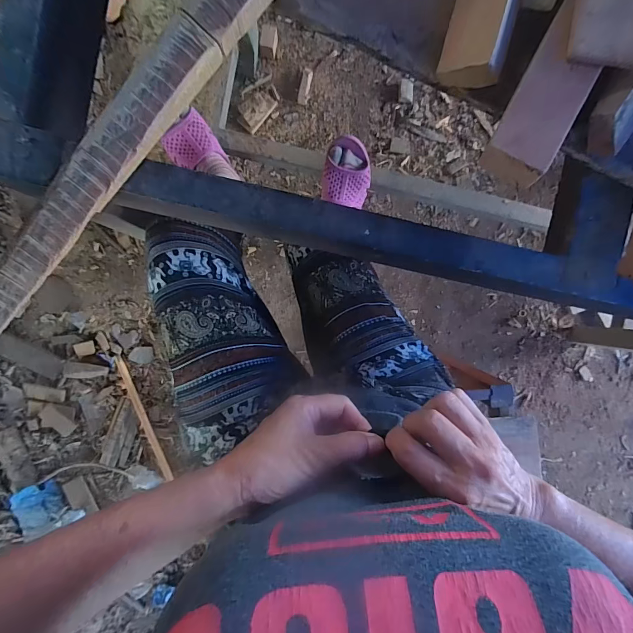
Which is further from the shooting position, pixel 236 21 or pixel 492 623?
pixel 236 21

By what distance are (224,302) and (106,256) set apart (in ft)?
2.426

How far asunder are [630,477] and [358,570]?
1333 millimetres

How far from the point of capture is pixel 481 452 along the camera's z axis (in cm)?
23.2

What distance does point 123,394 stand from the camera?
40.72 inches

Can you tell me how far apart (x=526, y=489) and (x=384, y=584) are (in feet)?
0.511

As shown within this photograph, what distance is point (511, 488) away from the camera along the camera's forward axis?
0.239 meters

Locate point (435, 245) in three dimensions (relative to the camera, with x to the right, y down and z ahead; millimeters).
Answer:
(114, -67, 339)

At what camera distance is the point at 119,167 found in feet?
1.032

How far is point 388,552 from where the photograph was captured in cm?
16.9

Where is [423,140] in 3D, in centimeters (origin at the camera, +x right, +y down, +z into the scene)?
(29.7, -48.4, 99.3)

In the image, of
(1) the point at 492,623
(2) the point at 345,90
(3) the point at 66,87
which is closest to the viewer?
(1) the point at 492,623

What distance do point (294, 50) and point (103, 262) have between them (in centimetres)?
76.2

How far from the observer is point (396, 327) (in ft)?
1.502

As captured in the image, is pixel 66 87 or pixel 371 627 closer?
pixel 371 627

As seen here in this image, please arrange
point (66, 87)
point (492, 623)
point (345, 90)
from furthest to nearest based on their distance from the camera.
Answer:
point (345, 90)
point (66, 87)
point (492, 623)

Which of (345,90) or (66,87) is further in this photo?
(345,90)

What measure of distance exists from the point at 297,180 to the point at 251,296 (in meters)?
0.599

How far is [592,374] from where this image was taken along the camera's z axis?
102.6 cm

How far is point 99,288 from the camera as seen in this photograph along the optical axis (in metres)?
1.005

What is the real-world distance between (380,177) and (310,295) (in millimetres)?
510

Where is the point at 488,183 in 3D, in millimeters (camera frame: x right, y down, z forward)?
(482, -370, 993)

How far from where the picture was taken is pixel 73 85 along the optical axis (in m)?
0.373
